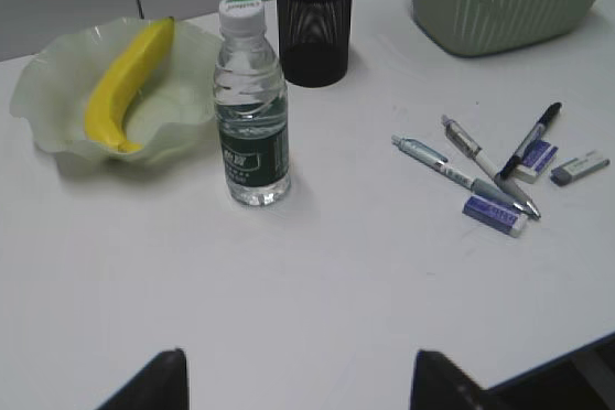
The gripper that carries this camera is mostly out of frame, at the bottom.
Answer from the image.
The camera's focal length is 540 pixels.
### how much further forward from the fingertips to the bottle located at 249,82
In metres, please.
Approximately 0.312 metres.

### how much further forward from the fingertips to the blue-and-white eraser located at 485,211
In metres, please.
Approximately 0.343 metres.

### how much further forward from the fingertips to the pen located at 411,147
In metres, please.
Approximately 0.419 metres.

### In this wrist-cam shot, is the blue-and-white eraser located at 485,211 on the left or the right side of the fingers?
Right.

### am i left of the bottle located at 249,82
No.

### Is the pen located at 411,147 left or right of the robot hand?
Right.

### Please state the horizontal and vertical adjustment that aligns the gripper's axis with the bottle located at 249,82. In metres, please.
Left 0.031 metres; up 0.044 metres.

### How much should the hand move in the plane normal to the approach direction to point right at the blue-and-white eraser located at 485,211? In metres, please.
Right 0.165 metres; down 0.064 metres.

